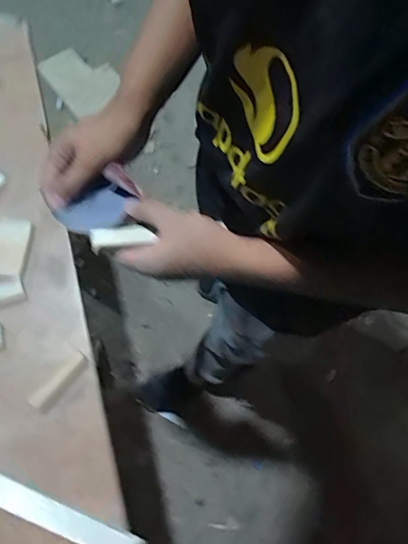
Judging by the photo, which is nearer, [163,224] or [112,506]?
[163,224]

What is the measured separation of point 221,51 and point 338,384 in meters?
1.22

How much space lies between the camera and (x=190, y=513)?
48.33 inches

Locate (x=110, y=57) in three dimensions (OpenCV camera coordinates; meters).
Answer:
(-0.373, -0.858, 1.734)

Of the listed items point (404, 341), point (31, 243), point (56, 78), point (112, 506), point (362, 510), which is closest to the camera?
point (112, 506)

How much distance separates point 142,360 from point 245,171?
3.412 ft

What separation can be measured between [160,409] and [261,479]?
35.7 cm

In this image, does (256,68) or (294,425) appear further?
(294,425)

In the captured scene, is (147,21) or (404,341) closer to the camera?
(147,21)

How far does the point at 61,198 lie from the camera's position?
0.42 meters

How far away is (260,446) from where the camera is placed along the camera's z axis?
130.5cm

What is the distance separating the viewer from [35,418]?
609mm

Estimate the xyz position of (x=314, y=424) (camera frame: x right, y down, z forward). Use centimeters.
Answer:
(33.8, 46.4, 132.0)

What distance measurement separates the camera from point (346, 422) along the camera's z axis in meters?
1.31

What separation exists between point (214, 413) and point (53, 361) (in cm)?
78.1

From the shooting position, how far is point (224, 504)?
1.24m

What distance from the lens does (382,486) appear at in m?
1.24

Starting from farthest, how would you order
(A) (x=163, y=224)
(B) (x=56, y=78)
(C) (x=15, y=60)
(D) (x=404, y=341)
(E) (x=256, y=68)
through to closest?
(B) (x=56, y=78) > (D) (x=404, y=341) > (C) (x=15, y=60) > (A) (x=163, y=224) > (E) (x=256, y=68)

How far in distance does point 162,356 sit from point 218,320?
1.765 feet

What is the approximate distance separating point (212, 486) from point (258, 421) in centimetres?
23.0

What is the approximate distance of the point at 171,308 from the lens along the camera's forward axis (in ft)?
4.57

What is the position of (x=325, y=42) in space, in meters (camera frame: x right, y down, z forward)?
(0.065, -0.124, 0.234)

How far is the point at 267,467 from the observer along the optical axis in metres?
1.28
